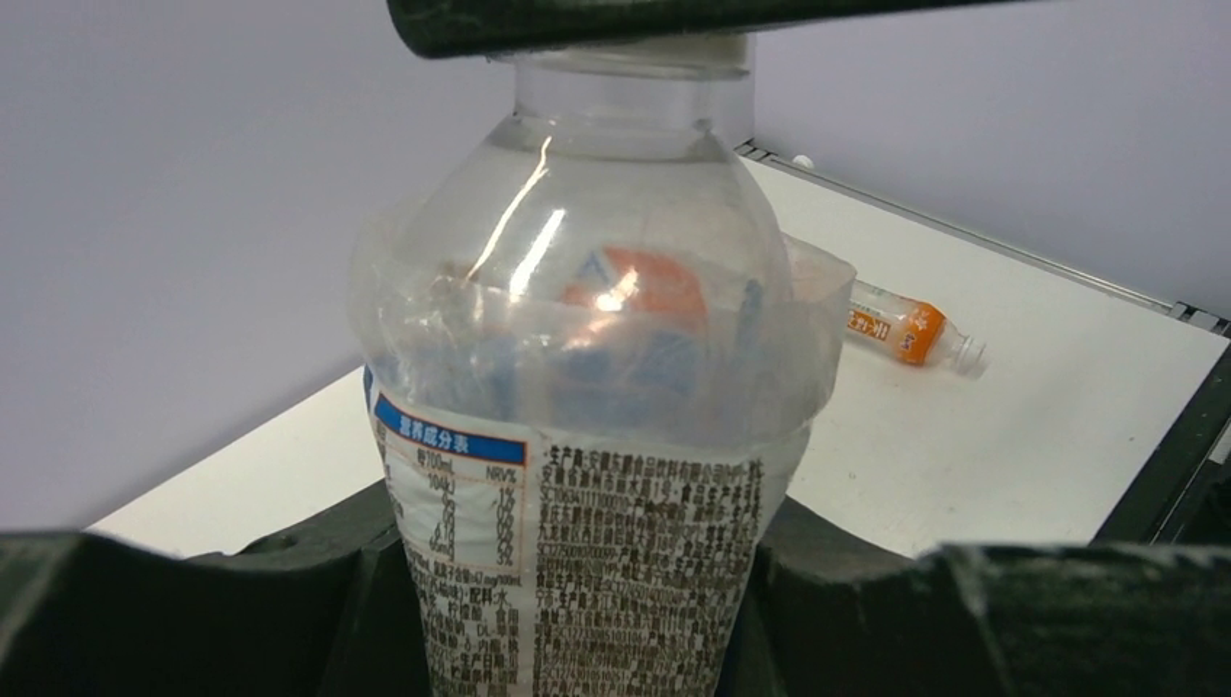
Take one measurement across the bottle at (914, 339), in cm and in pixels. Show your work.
Actual size ≈ 6.5 cm
Edges: (907, 362), (926, 302)
Apparent size = sqrt((926 - 907)^2 + (362 - 302)^2) = 63 px
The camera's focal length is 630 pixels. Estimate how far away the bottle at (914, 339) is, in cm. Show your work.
Depth = focal length * actual size / apparent size = 630 * 6.5 / 63 = 65.0 cm
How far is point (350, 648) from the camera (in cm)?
6.3
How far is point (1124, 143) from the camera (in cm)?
68.9
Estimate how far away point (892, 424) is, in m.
0.632
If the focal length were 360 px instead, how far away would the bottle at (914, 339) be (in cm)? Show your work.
Depth = focal length * actual size / apparent size = 360 * 6.5 / 63 = 37.1 cm
